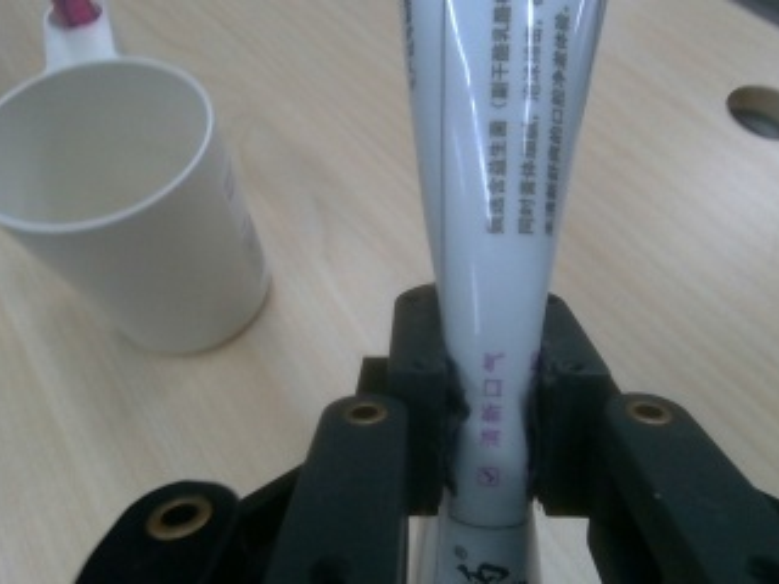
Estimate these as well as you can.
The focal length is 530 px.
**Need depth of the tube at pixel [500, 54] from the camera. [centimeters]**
Looks like 7.0 cm.

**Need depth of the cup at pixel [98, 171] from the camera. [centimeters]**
Looks like 20.7 cm.

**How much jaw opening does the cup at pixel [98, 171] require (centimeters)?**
Just about 7.4 cm.

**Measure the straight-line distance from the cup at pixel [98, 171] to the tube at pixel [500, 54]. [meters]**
About 0.196 m.

